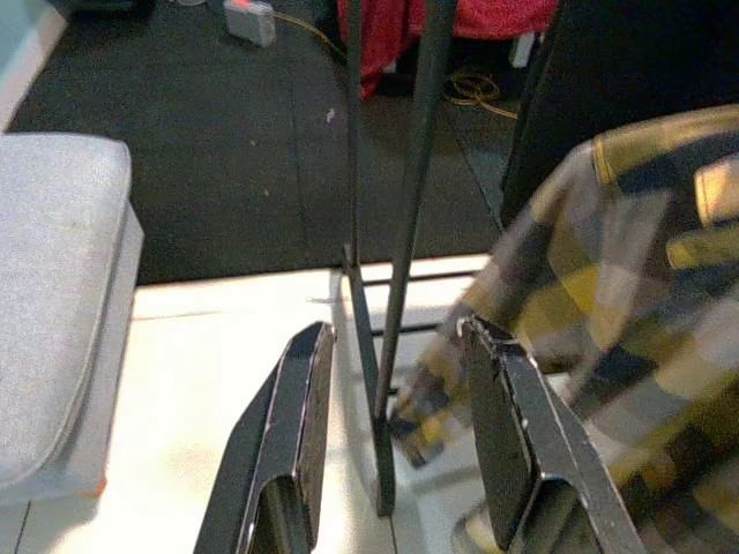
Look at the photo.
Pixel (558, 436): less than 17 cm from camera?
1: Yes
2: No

1

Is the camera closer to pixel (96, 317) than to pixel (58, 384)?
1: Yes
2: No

2

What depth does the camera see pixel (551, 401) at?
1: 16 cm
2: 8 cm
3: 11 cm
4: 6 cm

2

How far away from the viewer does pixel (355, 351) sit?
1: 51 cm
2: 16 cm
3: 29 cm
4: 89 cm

4

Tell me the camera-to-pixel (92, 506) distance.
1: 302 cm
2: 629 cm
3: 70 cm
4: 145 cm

3

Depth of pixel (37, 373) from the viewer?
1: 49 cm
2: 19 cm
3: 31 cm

1

